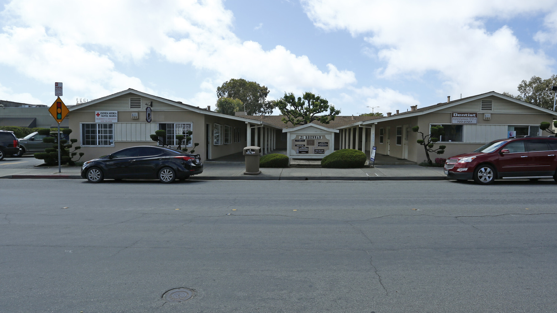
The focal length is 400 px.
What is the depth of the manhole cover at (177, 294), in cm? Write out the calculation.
Opposite edges: (162, 296), (192, 293)
Actual size ≈ 30.5 cm
Apparent size = √((192 - 162)² + (296 - 293)²) = 30 px
Distance = focal length × actual size / apparent size = 400 × 30.5 / 30 = 406.7 cm
